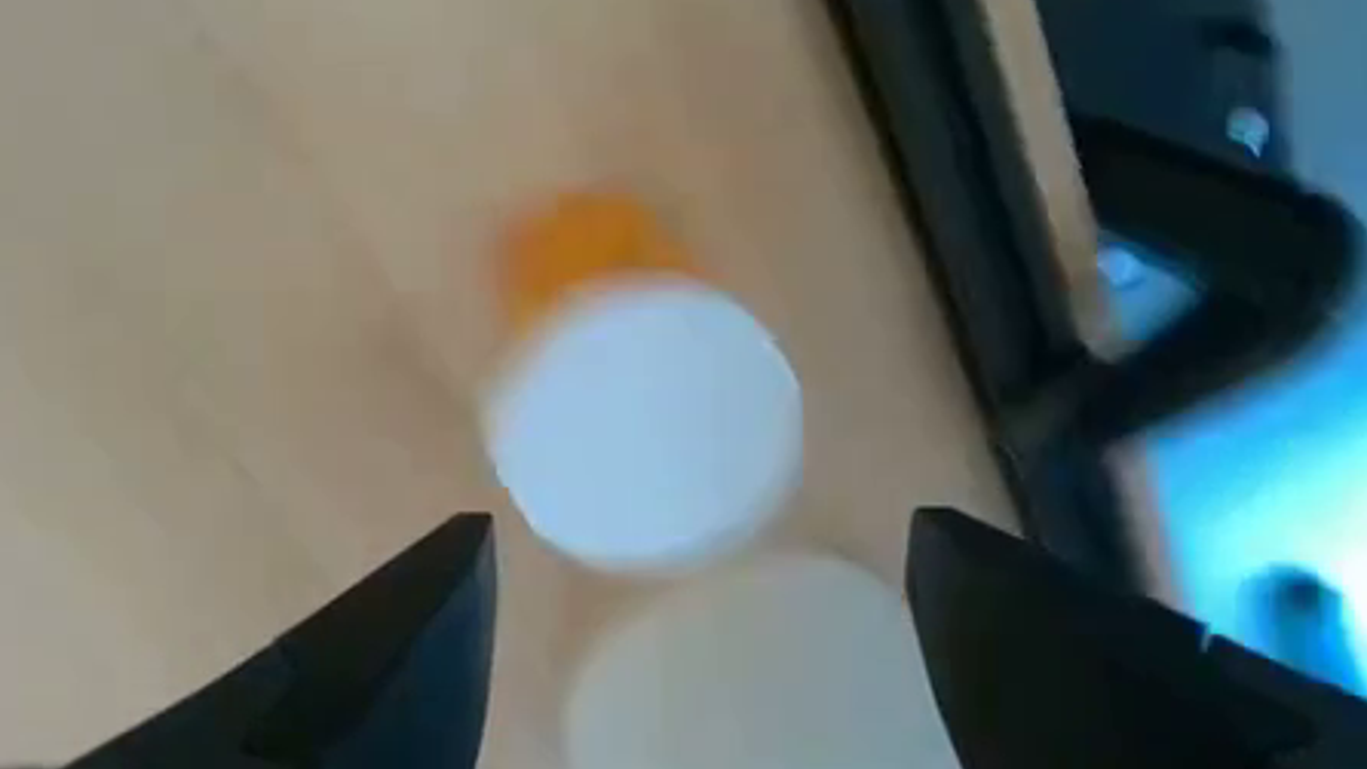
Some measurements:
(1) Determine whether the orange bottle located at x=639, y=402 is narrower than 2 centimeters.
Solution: no
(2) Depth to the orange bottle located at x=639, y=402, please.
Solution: Its depth is about 14.2 centimeters.
